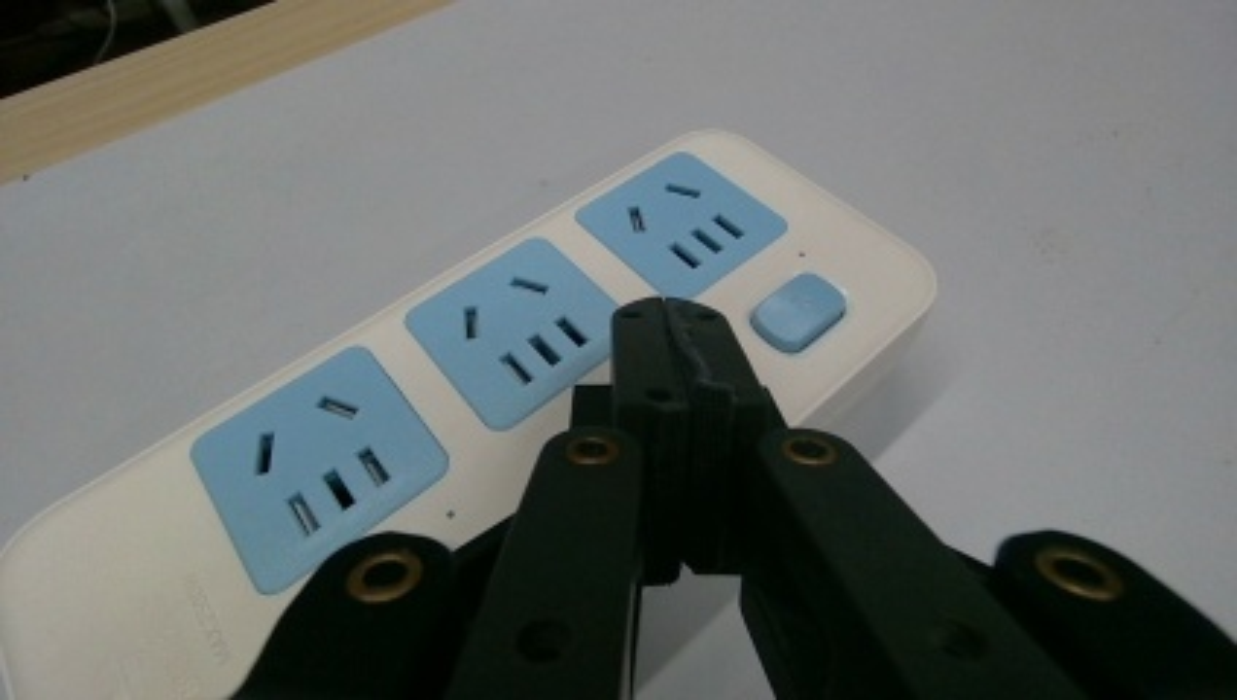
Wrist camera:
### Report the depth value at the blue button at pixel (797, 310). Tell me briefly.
Maybe 11.9 centimetres.

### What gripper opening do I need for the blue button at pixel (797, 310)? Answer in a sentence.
My estimate is 1.2 centimetres.

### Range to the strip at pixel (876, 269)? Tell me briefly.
Somewhere near 12.7 centimetres.

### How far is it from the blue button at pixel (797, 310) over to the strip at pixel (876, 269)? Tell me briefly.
Somewhere around 2.1 centimetres.

